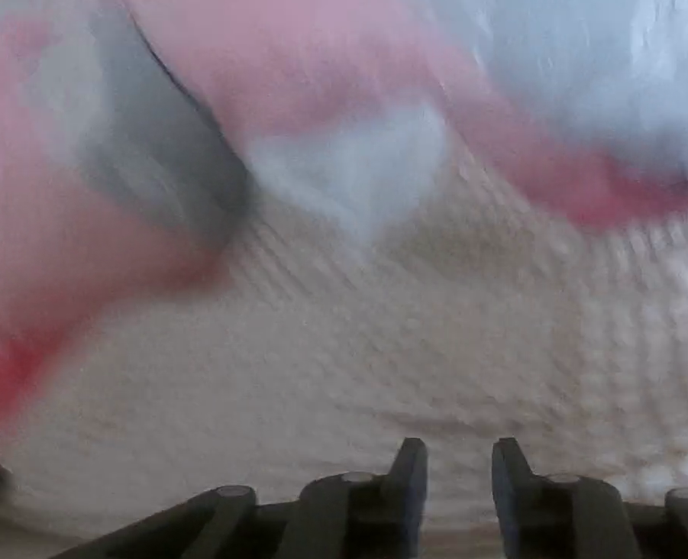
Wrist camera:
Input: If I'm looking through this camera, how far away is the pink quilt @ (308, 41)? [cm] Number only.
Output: 27.4
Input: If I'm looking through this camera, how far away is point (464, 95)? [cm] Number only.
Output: 24.8
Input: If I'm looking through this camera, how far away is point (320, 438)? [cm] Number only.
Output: 20.7
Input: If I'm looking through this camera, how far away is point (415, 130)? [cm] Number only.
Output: 26.3
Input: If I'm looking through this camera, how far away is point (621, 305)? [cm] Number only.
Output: 21.3
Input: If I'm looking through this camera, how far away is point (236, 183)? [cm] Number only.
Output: 40.8
